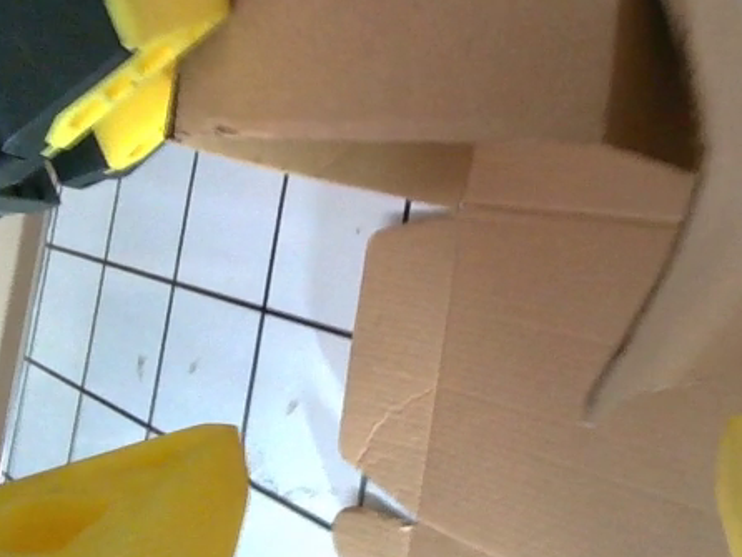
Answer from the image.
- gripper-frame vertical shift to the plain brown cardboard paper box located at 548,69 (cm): 4 up
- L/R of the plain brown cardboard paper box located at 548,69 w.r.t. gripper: right
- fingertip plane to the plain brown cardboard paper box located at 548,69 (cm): 5
